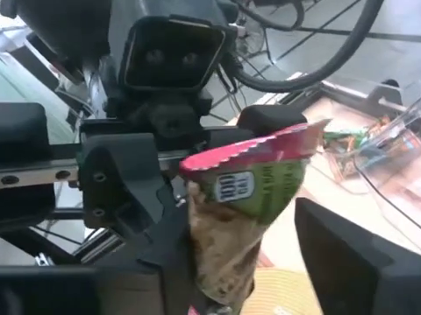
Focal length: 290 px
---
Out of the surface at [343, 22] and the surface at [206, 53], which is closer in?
the surface at [206, 53]

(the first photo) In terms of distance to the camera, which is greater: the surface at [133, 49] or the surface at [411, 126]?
the surface at [411, 126]

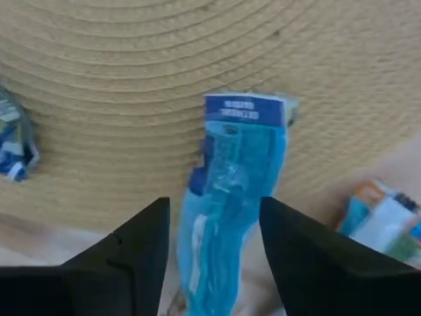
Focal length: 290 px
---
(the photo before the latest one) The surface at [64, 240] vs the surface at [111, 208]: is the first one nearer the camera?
no

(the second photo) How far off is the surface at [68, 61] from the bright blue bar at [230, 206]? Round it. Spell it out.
nine centimetres

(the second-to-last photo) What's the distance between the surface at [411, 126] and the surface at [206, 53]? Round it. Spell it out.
forty-six centimetres

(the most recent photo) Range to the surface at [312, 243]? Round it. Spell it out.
seven centimetres

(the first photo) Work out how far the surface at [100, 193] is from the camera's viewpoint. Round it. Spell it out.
fourteen centimetres

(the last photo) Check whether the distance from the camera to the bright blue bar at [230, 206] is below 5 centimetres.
no

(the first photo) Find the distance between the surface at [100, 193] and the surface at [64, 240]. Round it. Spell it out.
sixty-six centimetres

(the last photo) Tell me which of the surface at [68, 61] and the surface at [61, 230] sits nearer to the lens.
the surface at [68, 61]

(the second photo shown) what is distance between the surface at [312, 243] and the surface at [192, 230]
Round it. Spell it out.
seven centimetres

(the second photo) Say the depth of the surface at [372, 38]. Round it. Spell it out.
twelve centimetres

